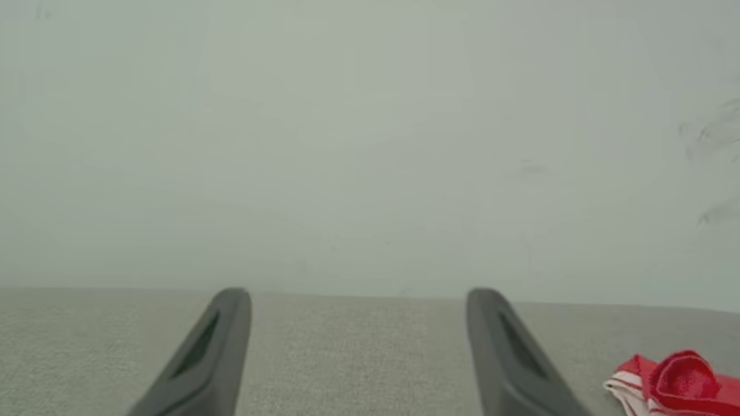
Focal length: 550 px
How far does the camera sit from the surface at (669,292)? Round it. 64 cm.
Give me the range from the camera to the surface at (334,95). Round it. 61 cm.
Tell me the distance between the camera and the surface at (115,313). Round it. 46 cm.
From the camera's point of view, is the surface at (730,305) or the surface at (565,312) farther away? The surface at (730,305).
Is the surface at (654,298) less than 50 cm away from where the picture was taken? (yes/no) No.
From the camera, how far is the surface at (110,66)? Round it. 63 cm.
